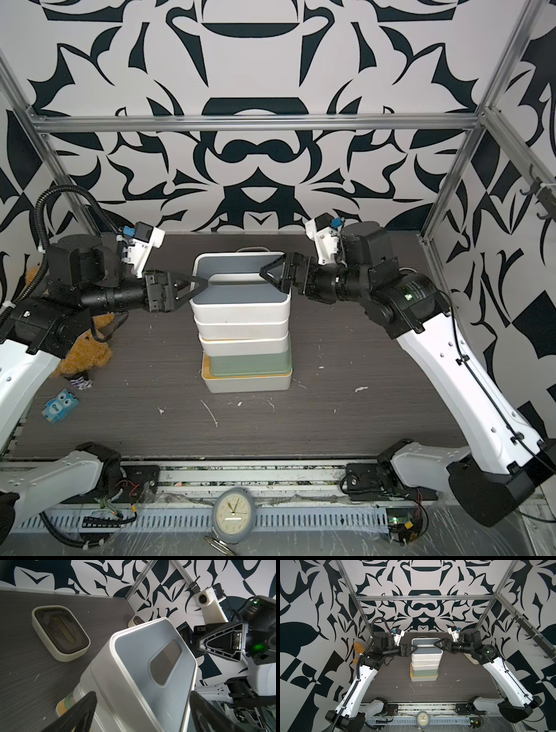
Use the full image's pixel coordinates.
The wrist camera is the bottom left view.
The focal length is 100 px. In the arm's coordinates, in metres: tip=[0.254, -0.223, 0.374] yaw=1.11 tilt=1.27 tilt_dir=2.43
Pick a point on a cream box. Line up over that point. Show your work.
Cream box: at (60, 632)
Spot straight below the gripper: (140, 697)
Offset right in the picture ≈ -0.146 m
Offset up in the picture ≈ 0.227 m
Picture right, in the arm's axes = (cos(yaw), sin(yaw)) = (cos(1.11), sin(1.11)) = (0.445, 0.896)
Picture up, in the arm's axes = (-sin(yaw), cos(yaw)) = (-0.896, 0.445)
Move = offset right * picture right + offset up * picture up = -0.146 * (0.445, 0.896) + 0.227 * (-0.896, 0.445) = (-0.268, -0.030) m
New position = tip + move = (0.254, -0.223) + (-0.268, -0.030) = (-0.014, -0.253) m
Distance to move = sqrt((-0.268)^2 + (-0.030)^2) = 0.270 m
Already lined up (within 0.02 m)? 0.270 >= 0.02, so no
